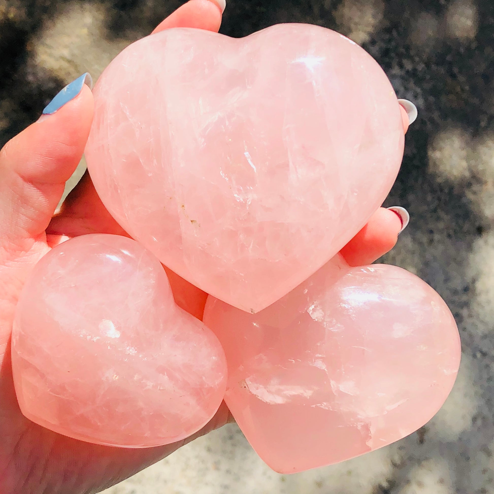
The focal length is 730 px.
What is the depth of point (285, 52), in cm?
19.0
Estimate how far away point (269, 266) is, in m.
0.19
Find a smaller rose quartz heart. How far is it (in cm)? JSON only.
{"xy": [338, 364], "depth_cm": 20.5}
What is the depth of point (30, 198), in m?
0.21
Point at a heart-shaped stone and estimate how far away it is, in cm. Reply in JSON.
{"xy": [244, 152], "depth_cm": 18.8}
